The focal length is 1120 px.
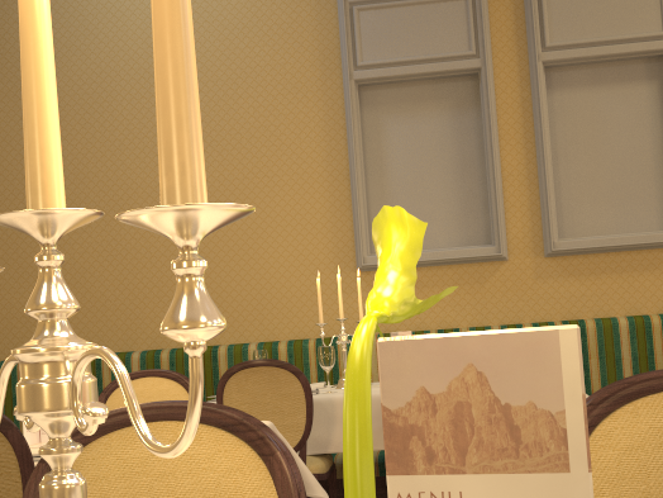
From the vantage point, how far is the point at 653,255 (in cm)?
698

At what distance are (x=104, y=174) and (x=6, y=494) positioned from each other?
494cm

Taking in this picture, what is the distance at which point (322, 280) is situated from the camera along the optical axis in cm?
720

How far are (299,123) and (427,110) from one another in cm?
83

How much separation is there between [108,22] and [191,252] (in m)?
7.22

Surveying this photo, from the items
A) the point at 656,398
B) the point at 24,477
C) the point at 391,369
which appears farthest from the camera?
the point at 24,477

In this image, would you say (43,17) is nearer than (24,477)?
Yes

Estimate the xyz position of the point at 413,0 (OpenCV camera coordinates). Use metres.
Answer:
(0.52, -1.57, 7.19)

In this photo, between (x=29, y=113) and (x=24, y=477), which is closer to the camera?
(x=29, y=113)

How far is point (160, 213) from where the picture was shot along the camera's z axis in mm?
535

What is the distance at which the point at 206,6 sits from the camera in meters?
7.41

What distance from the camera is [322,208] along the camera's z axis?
23.7 ft

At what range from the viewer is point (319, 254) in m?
7.21

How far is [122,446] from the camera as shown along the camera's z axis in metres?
1.67

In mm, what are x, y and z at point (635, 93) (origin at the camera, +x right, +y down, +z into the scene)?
(1916, -978, 7136)

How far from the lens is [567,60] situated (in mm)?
7085

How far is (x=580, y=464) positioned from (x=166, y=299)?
6.82 m

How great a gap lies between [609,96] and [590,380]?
70.9 inches

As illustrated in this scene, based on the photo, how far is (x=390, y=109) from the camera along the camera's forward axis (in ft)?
23.9

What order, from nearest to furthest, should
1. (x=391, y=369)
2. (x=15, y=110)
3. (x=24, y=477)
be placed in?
(x=391, y=369) < (x=24, y=477) < (x=15, y=110)

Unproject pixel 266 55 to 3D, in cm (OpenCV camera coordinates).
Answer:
(-43, -126, 734)

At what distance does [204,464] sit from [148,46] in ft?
20.1

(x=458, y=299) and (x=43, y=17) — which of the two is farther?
(x=458, y=299)
